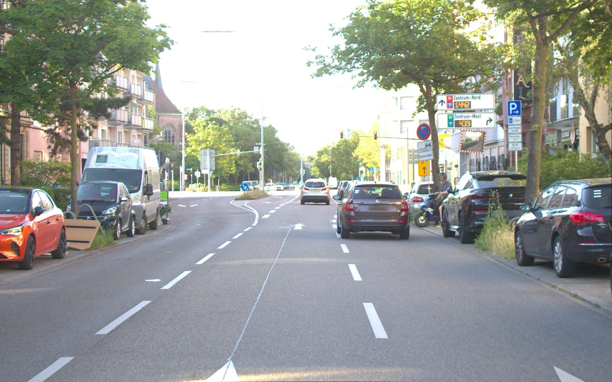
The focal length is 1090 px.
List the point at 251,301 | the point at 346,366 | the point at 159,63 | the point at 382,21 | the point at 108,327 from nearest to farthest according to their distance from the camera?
the point at 346,366
the point at 108,327
the point at 251,301
the point at 159,63
the point at 382,21

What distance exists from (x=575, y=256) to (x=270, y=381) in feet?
30.4

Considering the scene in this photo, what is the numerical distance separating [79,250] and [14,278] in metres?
6.29

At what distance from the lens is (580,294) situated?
14737 mm

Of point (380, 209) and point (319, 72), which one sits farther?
point (319, 72)

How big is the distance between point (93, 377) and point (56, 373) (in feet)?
1.68

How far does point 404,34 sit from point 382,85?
21.8ft

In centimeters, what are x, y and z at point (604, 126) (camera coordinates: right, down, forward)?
(1056, -212, 3835)

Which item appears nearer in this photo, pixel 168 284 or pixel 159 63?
pixel 168 284

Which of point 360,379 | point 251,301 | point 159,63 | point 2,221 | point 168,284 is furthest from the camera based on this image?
point 159,63

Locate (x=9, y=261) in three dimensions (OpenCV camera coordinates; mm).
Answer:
(-5051, 1271, 18756)

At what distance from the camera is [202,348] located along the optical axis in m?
9.77

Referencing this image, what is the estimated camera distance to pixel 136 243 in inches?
1113

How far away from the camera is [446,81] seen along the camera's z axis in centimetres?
3630

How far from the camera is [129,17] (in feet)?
86.7

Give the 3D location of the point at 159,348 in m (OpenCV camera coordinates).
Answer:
(-1.31, 1.46, 9.94)

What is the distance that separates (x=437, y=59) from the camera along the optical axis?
1331 inches

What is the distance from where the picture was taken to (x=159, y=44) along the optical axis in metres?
24.1

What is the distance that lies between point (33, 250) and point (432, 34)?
1872 centimetres

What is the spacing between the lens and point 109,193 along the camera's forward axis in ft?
100

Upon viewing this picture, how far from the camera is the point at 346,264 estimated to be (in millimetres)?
19536

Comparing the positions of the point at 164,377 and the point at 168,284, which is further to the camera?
the point at 168,284

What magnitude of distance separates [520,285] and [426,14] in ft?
65.3
